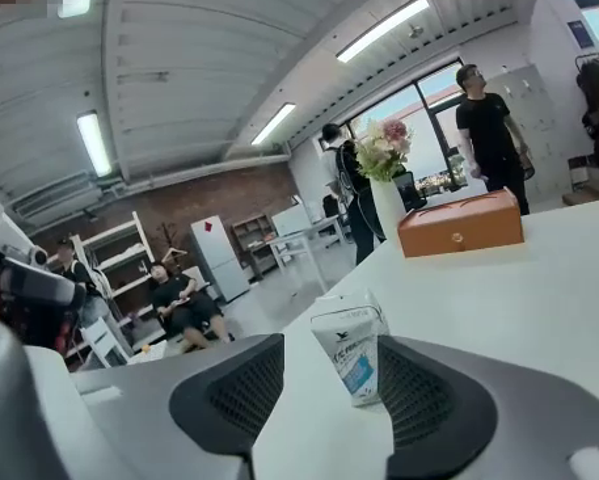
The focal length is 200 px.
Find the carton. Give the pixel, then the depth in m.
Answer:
(353,350), 0.128 m

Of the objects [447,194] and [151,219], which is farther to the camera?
[151,219]

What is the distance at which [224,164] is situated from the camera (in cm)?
388.4

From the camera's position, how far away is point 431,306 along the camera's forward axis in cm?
22.2

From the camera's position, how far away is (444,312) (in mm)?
198

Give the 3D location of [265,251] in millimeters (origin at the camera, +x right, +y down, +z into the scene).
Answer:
(-791, 258, 4593)

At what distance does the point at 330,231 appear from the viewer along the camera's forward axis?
14.449ft

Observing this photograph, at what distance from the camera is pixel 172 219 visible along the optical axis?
3514mm

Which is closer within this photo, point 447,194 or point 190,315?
point 190,315

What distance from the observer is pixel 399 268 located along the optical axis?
37.2cm

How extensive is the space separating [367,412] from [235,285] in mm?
3708

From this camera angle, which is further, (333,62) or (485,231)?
(333,62)

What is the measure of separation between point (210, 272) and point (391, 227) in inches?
136.85

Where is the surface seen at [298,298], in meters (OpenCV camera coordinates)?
(-0.026, 0.727, 2.427)

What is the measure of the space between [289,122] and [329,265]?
10.181ft

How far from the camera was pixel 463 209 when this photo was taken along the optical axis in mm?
313

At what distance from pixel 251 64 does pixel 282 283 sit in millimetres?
3156

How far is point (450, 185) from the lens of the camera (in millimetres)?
2900
